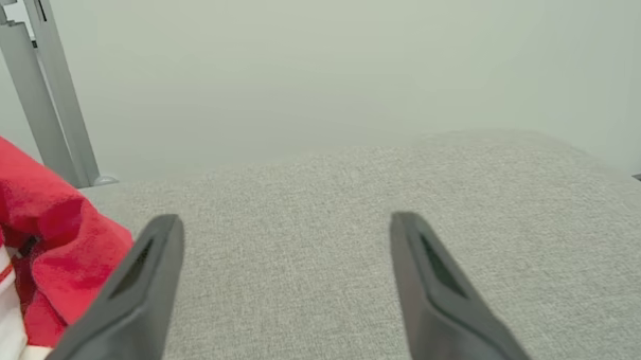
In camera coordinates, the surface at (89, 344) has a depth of 3.0 in.
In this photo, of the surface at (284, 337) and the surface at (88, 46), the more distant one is the surface at (88, 46).
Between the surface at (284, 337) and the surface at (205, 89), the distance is 20.7 in.
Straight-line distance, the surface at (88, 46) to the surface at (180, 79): 5.1 in.
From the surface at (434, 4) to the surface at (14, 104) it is 23.8 in.
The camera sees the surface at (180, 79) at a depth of 28.3 in.
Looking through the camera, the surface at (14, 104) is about 27.1 in away.
